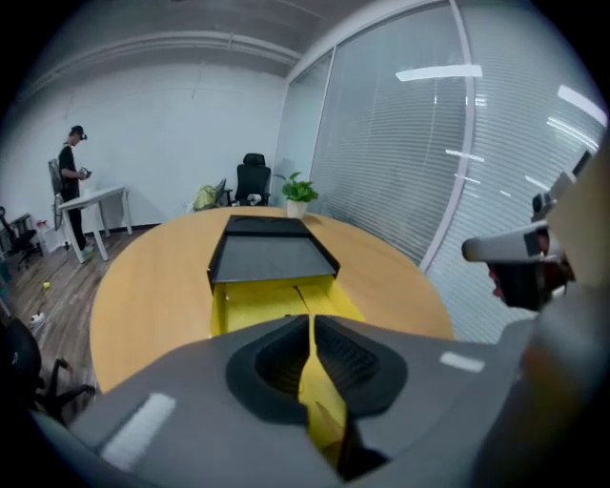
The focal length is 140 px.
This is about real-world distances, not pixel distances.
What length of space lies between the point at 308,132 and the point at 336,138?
0.465 m

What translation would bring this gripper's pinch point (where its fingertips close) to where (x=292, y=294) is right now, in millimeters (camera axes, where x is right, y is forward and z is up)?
(-35, 139, -40)

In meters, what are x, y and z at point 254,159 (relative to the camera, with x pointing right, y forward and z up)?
(-0.774, 1.891, 1.243)

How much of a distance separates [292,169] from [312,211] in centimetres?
65.2

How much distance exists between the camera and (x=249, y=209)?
732mm

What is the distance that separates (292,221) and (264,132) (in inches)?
91.11

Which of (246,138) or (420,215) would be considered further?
(246,138)

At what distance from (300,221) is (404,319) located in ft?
1.163

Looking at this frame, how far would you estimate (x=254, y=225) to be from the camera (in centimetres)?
33.7

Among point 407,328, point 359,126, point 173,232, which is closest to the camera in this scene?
point 407,328

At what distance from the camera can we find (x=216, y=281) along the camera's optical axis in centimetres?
17.3

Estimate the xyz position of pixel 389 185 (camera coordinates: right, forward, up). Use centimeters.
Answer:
(42.0, 64.9, 29.7)

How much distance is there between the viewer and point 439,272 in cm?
47.8

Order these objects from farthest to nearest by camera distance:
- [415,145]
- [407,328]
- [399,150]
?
[399,150], [415,145], [407,328]

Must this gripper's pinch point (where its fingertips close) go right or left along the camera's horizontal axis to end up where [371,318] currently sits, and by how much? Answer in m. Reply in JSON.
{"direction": "right", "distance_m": 0.111}

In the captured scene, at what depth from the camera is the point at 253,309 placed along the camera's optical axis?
207 mm

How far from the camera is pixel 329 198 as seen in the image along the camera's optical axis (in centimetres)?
105.7

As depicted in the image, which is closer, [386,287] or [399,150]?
[386,287]

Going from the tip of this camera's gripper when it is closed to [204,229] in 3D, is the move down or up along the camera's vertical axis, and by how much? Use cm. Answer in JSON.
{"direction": "up", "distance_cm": 10.2}

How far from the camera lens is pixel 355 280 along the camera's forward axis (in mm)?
336

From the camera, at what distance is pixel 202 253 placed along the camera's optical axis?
315mm

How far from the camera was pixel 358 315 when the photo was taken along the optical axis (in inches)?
7.35

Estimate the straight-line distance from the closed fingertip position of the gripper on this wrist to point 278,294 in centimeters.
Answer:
15.2

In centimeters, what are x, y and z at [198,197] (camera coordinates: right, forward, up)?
(-132.5, 147.4, 55.7)

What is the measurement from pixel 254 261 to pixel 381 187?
2.443 ft

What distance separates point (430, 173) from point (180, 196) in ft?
9.180

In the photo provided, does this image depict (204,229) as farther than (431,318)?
Yes
